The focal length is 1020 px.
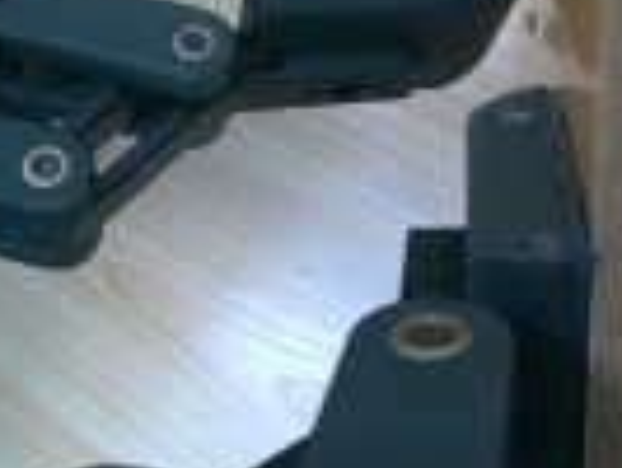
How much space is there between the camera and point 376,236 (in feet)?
0.761

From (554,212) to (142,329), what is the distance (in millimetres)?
203

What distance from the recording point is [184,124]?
0.426 feet

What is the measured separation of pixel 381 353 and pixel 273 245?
17.5 cm

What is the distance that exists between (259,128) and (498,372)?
180 mm

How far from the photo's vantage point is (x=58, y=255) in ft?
0.427

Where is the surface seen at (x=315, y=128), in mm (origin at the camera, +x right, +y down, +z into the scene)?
(2, -24, 237)

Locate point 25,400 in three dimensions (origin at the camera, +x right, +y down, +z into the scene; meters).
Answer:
(-0.077, 0.045, 0.305)

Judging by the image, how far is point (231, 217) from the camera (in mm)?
254

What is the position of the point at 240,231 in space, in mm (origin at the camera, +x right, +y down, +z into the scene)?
(-16, -1, 253)

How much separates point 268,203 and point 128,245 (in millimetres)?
47

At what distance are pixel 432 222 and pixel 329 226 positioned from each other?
27mm

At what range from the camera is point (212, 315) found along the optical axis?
0.860 ft

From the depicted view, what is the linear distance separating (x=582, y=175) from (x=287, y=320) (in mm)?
168

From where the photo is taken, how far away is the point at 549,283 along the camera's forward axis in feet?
0.259

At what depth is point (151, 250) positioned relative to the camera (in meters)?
0.270

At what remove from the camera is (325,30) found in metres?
0.131

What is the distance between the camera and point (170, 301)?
0.884ft
